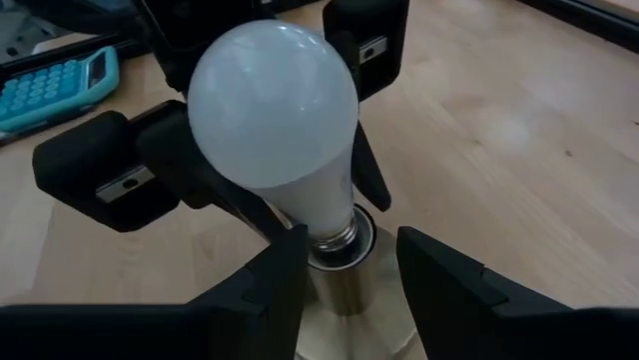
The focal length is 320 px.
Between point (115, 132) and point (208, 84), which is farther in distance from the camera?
point (115, 132)

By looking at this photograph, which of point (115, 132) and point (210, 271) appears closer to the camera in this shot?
point (115, 132)

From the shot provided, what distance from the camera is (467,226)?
235mm

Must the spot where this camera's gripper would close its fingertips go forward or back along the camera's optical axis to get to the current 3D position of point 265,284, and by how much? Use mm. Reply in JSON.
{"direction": "back", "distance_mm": 43}

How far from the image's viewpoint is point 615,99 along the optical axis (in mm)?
293

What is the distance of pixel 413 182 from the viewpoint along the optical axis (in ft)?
0.878

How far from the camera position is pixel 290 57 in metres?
0.097

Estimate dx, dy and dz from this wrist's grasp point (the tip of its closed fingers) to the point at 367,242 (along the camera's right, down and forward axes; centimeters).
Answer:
(1.2, 1.1, 4.8)

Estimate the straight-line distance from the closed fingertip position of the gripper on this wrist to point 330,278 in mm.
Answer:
60

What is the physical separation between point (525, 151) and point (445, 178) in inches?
2.90

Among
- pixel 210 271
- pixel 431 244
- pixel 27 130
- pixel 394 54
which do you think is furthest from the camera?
pixel 27 130

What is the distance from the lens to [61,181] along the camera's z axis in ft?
0.445

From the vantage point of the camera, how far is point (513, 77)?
33.4 centimetres

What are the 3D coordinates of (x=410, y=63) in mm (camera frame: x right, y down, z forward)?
(103, -137, 377)

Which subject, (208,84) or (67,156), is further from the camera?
(67,156)

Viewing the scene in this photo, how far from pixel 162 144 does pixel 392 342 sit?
0.167 metres

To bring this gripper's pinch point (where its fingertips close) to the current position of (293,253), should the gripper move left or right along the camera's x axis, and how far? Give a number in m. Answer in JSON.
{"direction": "left", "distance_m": 0.018}

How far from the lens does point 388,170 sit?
0.279 metres

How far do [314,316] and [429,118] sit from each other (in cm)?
21.0

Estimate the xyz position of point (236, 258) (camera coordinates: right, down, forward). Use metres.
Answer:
(-0.065, 0.058, 0.246)

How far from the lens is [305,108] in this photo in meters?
0.096

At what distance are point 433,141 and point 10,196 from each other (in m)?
0.426

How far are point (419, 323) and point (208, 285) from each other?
0.614 feet

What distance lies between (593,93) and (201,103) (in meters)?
0.359

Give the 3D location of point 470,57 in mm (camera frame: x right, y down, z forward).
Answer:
(169, -141, 367)

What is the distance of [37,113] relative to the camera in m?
0.390

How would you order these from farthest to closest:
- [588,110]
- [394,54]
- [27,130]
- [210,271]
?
1. [27,130]
2. [588,110]
3. [210,271]
4. [394,54]
